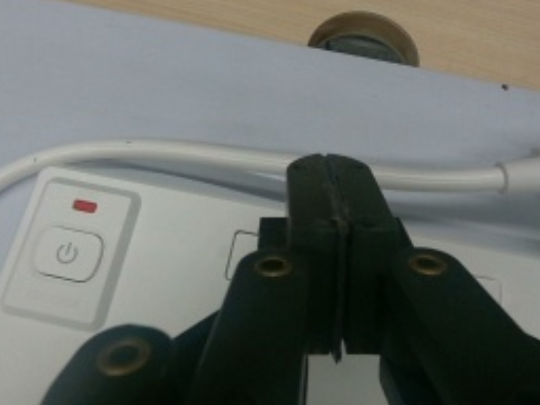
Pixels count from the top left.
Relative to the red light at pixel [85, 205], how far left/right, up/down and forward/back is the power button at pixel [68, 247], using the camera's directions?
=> 3 mm to the left, 11 mm down, 4 mm back
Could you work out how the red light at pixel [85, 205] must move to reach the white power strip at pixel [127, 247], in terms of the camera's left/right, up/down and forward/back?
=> 13 mm to the right, 11 mm down, 3 mm back
